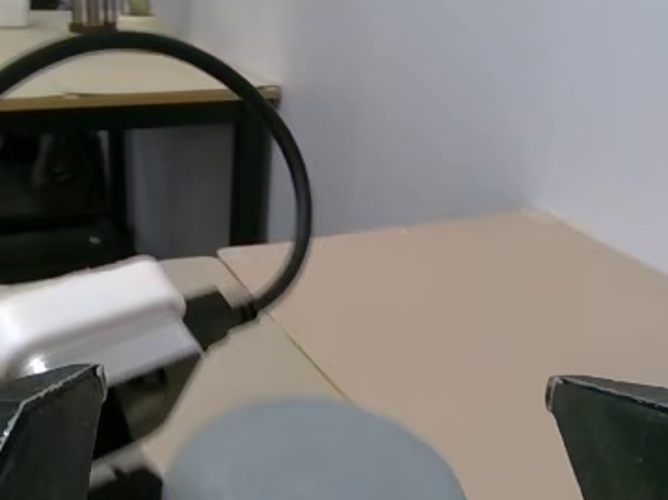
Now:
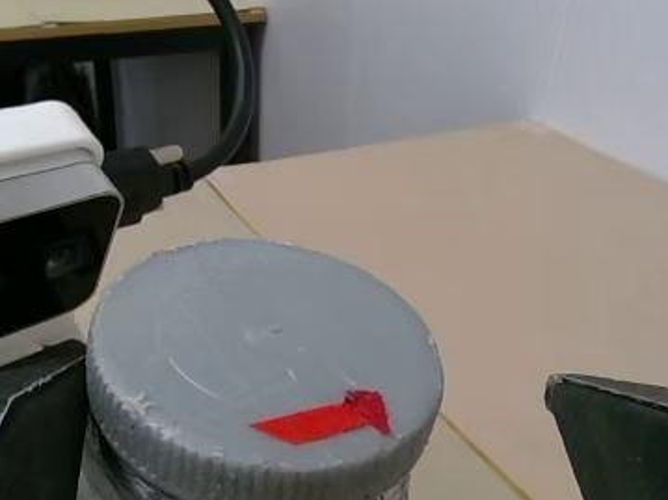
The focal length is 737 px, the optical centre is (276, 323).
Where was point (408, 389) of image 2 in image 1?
moved
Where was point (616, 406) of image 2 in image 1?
on the gripper
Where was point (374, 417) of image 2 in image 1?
moved
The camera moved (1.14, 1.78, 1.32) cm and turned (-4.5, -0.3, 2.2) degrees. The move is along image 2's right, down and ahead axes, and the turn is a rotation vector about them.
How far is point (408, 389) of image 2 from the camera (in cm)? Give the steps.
Same point in image 1: it moved, so can't triangulate
Depth by eye ≈ 9.2 cm
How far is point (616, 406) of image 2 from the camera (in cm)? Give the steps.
Same point in image 1: it moves with the camera, so can't triangulate
Depth by eye ≈ 8.5 cm
